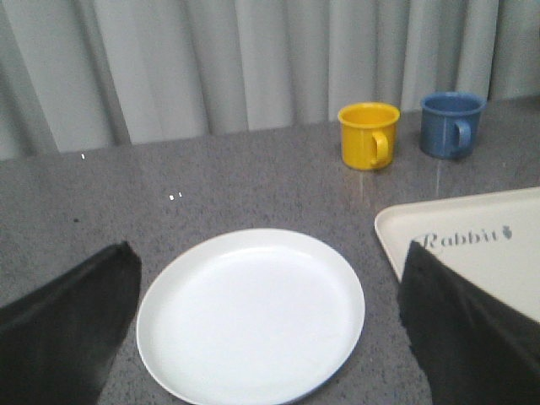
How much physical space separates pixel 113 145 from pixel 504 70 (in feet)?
2.20

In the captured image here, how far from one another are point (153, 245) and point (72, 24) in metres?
0.37

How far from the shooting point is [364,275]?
0.39 m

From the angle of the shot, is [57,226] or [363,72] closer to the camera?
[57,226]

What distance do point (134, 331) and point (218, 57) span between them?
17.20 inches

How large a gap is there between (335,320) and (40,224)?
38.5 cm

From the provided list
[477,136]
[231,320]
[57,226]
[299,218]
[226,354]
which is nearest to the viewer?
[226,354]

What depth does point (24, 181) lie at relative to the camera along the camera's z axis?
2.050 ft

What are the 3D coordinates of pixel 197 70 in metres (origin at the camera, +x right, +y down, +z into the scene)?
(-0.117, -0.180, 0.657)

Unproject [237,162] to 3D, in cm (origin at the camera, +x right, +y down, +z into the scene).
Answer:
(-4.9, -3.1, 60.8)

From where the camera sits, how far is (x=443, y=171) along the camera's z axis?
20.71 inches

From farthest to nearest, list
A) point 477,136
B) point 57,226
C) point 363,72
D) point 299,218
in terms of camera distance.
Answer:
point 363,72 > point 477,136 > point 57,226 > point 299,218

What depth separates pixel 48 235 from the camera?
1.630ft

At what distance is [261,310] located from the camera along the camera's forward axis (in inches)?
14.43

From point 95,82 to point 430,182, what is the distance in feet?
1.71

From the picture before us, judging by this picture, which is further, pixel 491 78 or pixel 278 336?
pixel 491 78

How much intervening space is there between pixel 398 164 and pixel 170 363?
0.37 m

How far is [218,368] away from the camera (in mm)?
324

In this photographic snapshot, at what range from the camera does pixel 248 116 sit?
0.69 metres

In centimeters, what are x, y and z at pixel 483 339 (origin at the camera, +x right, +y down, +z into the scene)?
(3.7, 2.7, 7.3)

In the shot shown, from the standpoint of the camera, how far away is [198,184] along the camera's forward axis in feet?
1.85

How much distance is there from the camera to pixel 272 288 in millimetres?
389

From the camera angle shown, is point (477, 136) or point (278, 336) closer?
point (278, 336)
